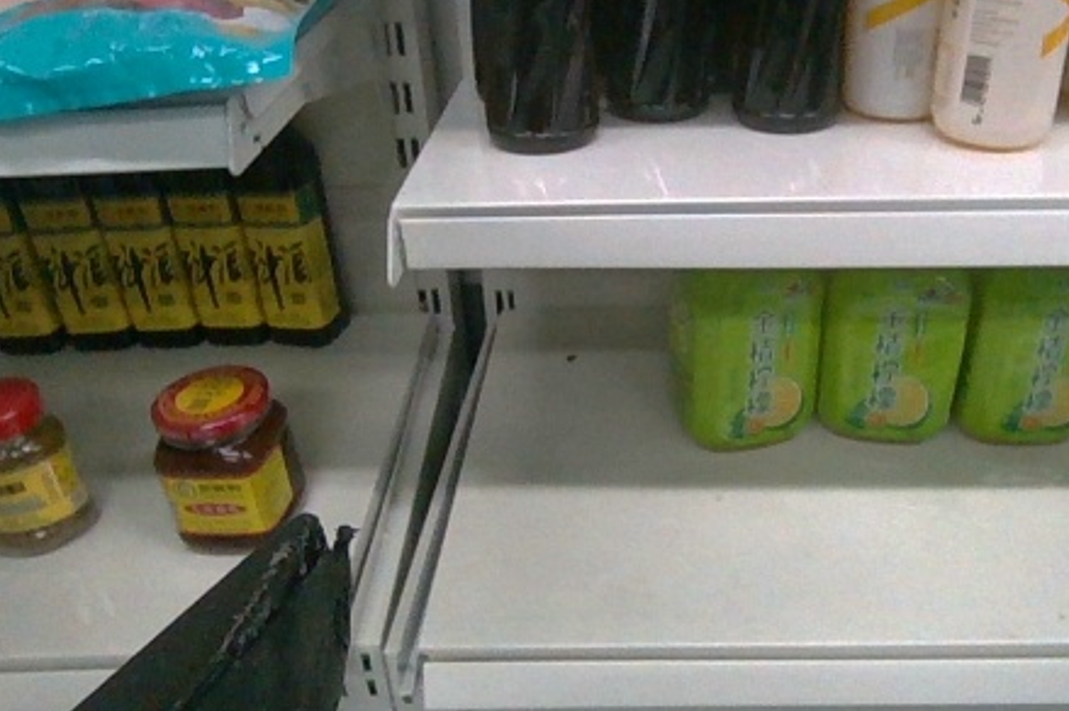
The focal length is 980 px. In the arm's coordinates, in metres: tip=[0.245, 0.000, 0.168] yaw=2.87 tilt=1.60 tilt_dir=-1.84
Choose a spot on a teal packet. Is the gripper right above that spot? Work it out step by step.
Teal packet: pixel (91, 18)
Going straight down, the gripper lands: below the image
Offset right in the image ≈ -0.251 m
Offset up in the image ≈ 0.372 m
Image right, in the arm's axes = (cos(yaw), sin(yaw)) = (cos(2.87), sin(2.87)) = (-0.963, 0.268)
Image up, in the arm's axes = (-sin(yaw), cos(yaw)) = (-0.268, -0.963)
Move = offset right × image right + offset up × image up = -0.251 × (-0.963, 0.268) + 0.372 × (-0.268, -0.963) = (0.142, -0.426) m
Goal = tip + move = (0.245, 0.000) + (0.142, -0.426) = (0.387, -0.426) m
Distance to move = √(0.142² + (-0.426)²) = 0.449 m
Lined up (within 0.02 m)? 0.449 ≥ 0.02, so no
